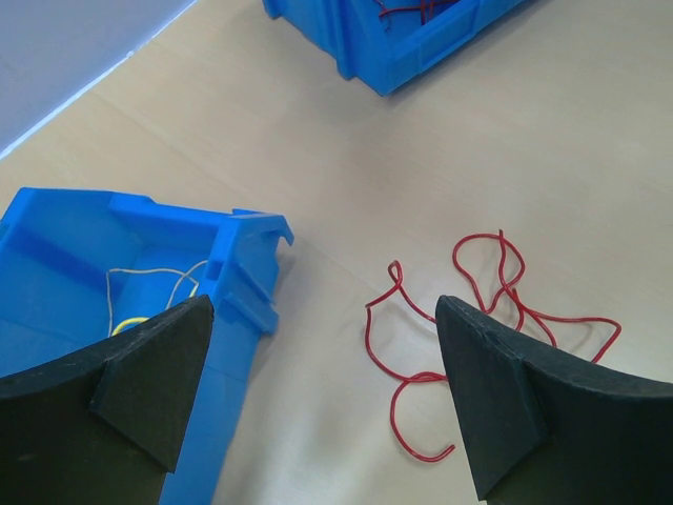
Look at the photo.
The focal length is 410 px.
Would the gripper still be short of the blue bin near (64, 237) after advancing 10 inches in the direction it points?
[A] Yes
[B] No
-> [B]
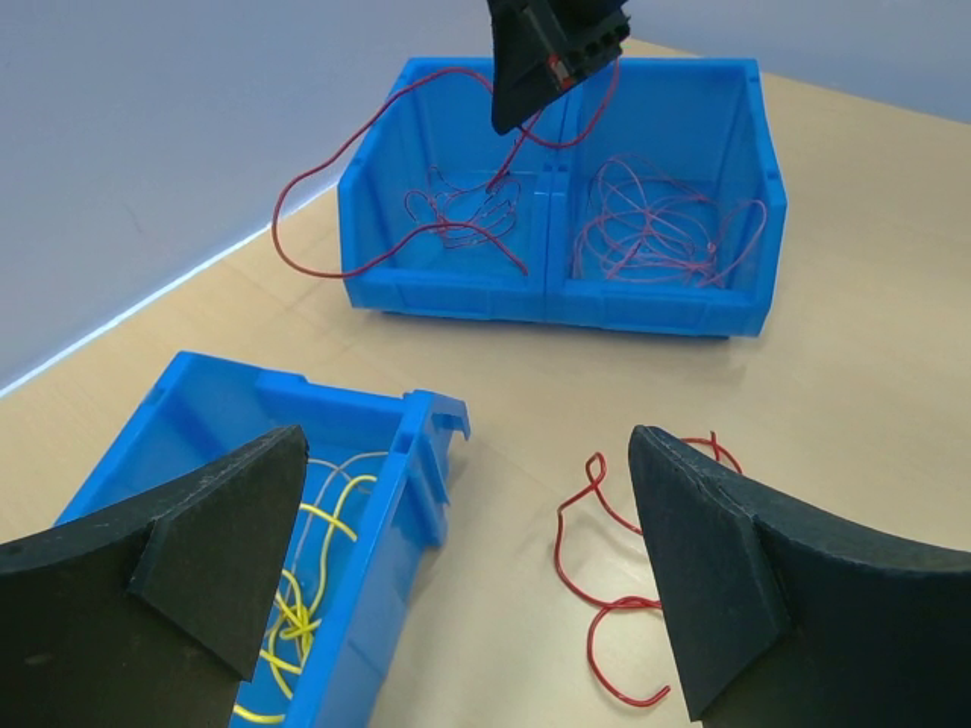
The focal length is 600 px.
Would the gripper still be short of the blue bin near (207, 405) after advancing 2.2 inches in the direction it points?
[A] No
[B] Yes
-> [B]
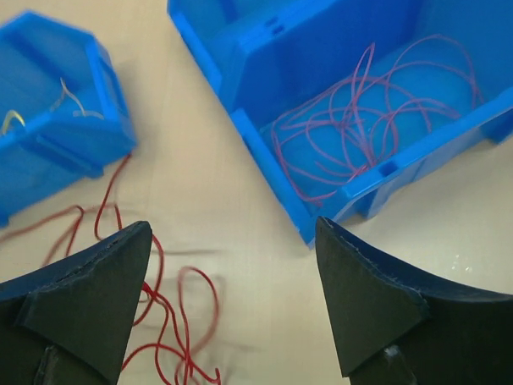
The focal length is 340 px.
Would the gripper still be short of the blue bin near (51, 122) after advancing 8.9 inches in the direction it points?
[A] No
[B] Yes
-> [A]
